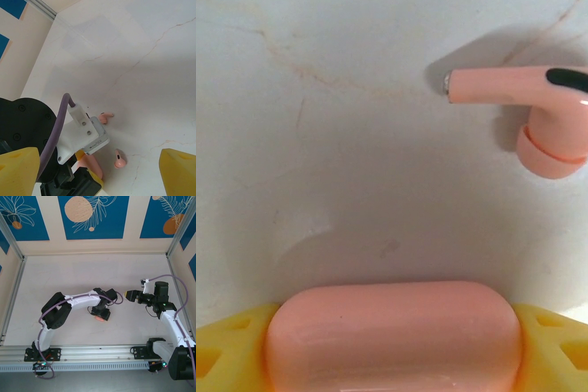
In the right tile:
What distance separates the surface at x=363, y=175 from the camera? No need to be exact. Answer in a sentence. Answer: In camera coordinates, the surface at x=363, y=175 has a depth of 74 millimetres.
What distance is there between the salmon-pink charging case at x=393, y=356 and the surface at x=565, y=167? No need to be exact. Answer in a sentence. Answer: The segment joining the salmon-pink charging case at x=393, y=356 and the surface at x=565, y=167 has a length of 50 millimetres.
Does the surface at x=297, y=59 fall at a range of less than 30 millimetres from the camera? Answer yes or no. Answer: no
how far away is the salmon-pink charging case at x=393, y=356 from the camera in this shot
No need to be exact. Answer in a sentence. Answer: Along the camera's viewing axis, the salmon-pink charging case at x=393, y=356 is 71 millimetres out.
Quick one: depth of the surface at x=356, y=379? No need to be exact. Answer in a sentence. Answer: The range from the camera to the surface at x=356, y=379 is 71 millimetres.
